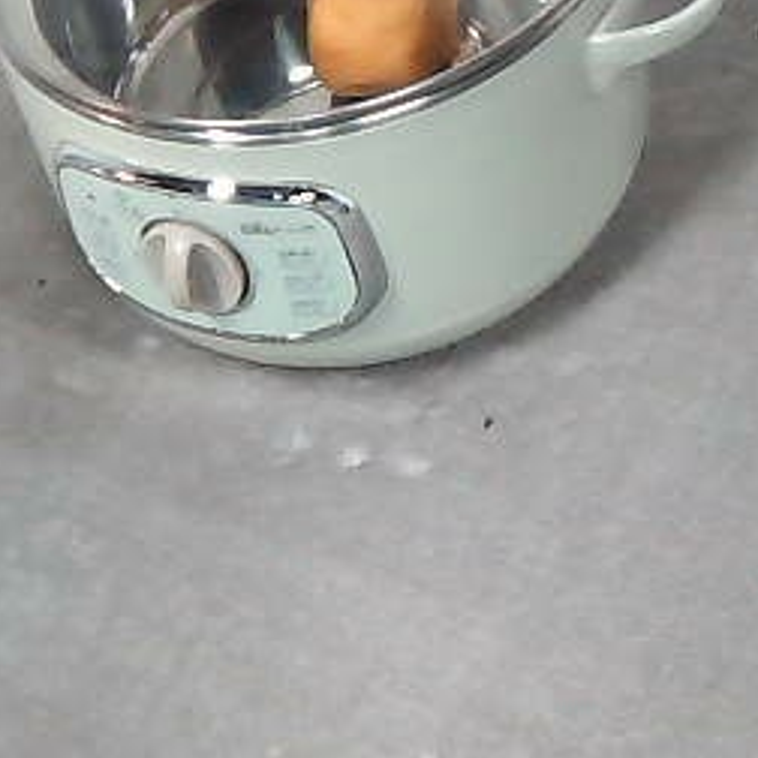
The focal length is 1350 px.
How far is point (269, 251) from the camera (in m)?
0.465
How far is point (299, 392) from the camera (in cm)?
54.6
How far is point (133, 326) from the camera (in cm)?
57.4
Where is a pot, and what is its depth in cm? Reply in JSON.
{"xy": [293, 224], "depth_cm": 45.4}
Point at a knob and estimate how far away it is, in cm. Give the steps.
Location: (200, 269)
Edges: (167, 221), (227, 311)
Size in pixels = √((227 − 167)² + (311 − 221)²) = 108 px
True size ≈ 3.9 cm
Depth = focal length × true size ÷ size in pixels = 1350 × 3.9 ÷ 108 = 48.8 cm
